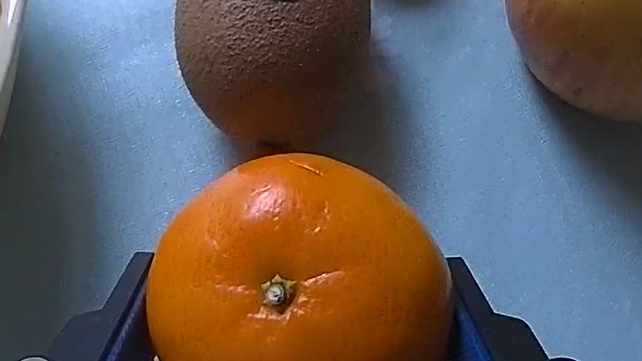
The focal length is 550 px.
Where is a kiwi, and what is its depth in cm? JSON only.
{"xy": [271, 1], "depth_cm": 12.1}
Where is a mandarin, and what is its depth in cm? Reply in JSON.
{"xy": [296, 286], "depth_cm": 8.3}
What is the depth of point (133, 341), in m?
0.09
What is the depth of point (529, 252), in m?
0.13
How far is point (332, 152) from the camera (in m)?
0.14
